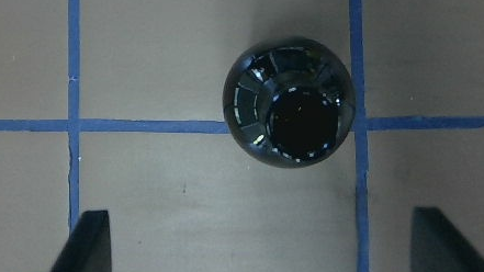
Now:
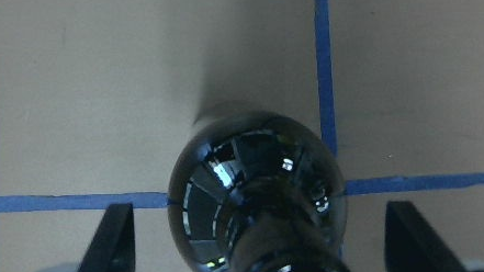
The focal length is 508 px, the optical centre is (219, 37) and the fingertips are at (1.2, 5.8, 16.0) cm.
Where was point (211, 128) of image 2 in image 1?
[253, 48]
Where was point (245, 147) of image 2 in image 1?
[280, 58]
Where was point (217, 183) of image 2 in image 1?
[257, 82]
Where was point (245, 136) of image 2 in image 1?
[280, 50]
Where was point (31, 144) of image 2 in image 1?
[114, 78]
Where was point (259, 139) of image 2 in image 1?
[292, 53]
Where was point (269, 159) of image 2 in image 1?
[298, 63]
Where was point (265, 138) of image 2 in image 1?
[296, 52]
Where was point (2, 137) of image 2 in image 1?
[92, 72]
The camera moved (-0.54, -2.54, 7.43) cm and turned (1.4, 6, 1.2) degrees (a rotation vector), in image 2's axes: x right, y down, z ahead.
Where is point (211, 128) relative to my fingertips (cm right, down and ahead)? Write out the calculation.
Match in image 1: (253, 48)
Lens distortion: small
Without the rotation = (253, 48) rotated by (-1.4, -6, -1.2) degrees = (200, 60)
Parallax in y = 60 − 128 = -68 px
Pixels from centre = 60 − 37 = 23 px
Depth = (focal length × move down − pixels from centre × move ahead) / parallax = (508 × (-2.54) − 23 × 7.43) / (-68) = (-1290.32 − 170.89) / (-68) = -1461.21 / (-68) = 21.5 cm
Right of the camera = (x − centre x) × depth / focal length = (211 − 219) × 21.5 / 508 = -0.3 cm
Down from the camera = (y − centre y) × depth / focal length = (128 − 37) × 21.5 / 508 = 3.9 cm
From the fingertips = (right, down, depth) − fingertips = (-0.3, 3.9, 21.5) − (1.2, 5.8, 16.0) = (-1.5, -1.9, 5.5) cm
Between the fingers? no
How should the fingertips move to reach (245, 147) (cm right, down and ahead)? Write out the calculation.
Match in image 1: (280, 58)
Lens distortion: small
Without the rotation = (280, 58) rotated by (-1.4, -6, -1.2) degrees = (227, 70)
Parallax in y = 70 − 147 = -77 px
Pixels from centre = 70 − 37 = 33 px
Depth = (focal length × move down − pixels from centre × move ahead) / parallax = (508 × (-2.54) − 33 × 7.43) / (-77) = (-1290.32 − 245.19) / (-77) = -1535.51 / (-77) = 19.9 cm
Right of the camera = (x − centre x) × depth / focal length = (245 − 219) × 19.9 / 508 = 1.0 cm
Down from the camera = (y − centre y) × depth / focal length = (147 − 37) × 19.9 / 508 = 4.3 cm
From the fingertips = (right, down, depth) − fingertips = (1.0, 4.3, 19.9) − (1.2, 5.8, 16.0) = (-0.2, -1.5, 3.9) cm
Between the fingers? no
